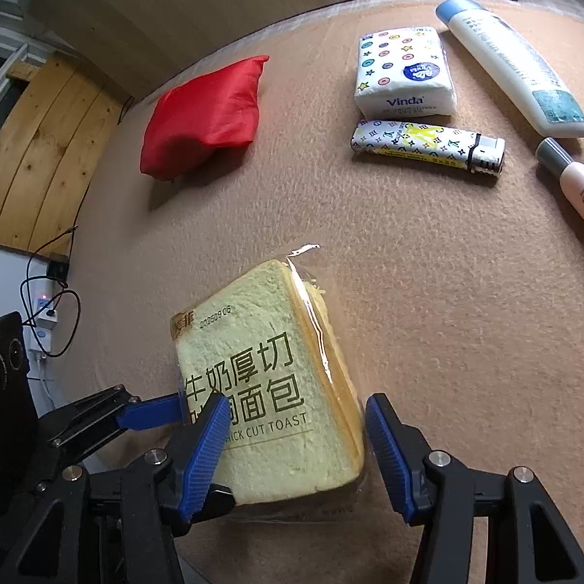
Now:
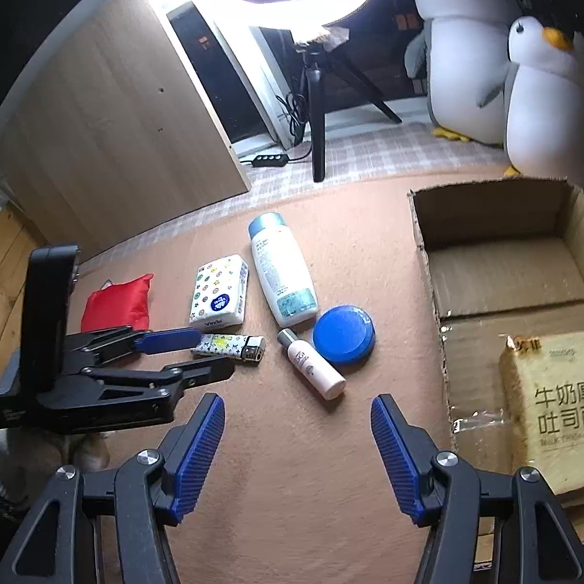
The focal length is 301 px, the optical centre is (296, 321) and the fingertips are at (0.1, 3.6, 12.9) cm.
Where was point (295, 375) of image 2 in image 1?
[565, 220]
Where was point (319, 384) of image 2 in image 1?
out of view
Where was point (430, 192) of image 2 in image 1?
out of view
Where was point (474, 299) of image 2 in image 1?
out of view
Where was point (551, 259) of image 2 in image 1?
out of view
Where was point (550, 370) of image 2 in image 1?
out of view
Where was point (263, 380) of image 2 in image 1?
[509, 213]
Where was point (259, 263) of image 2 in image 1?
[481, 41]
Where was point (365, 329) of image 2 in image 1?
out of view
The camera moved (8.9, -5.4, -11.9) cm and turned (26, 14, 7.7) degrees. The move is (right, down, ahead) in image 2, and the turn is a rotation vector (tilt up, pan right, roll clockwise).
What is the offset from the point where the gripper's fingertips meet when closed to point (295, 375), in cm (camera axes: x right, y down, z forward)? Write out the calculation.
Same point in image 1: (565, 220)
Lens distortion: too large to triangulate
Depth by eye ≈ 24.3 cm
Right of the camera = (x − centre x) × depth ÷ focal length = (295 − 296) × 24.3 ÷ 301 = -0.1 cm
Down from the camera = (y − centre y) × depth ÷ focal length = (375 − 321) × 24.3 ÷ 301 = 4.4 cm
Offset = (right, down, depth) − fingertips = (-0.1, 4.4, 24.3) − (0.1, 3.6, 12.9) = (-0.2, 0.8, 11.4) cm
Is that point where the fingertips would close? no
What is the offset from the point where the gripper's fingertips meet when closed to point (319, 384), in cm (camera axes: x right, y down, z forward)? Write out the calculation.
Same point in image 1: out of view, so can't triangulate
Depth by eye ≈ 21.3 cm
Right of the camera ≈ 1.7 cm
Down from the camera ≈ 4.6 cm
Offset = (right, down, depth) − fingertips = (1.7, 4.6, 21.3) − (0.1, 3.6, 12.9) = (1.6, 1.0, 8.4) cm
Is that point where the fingertips would close? no
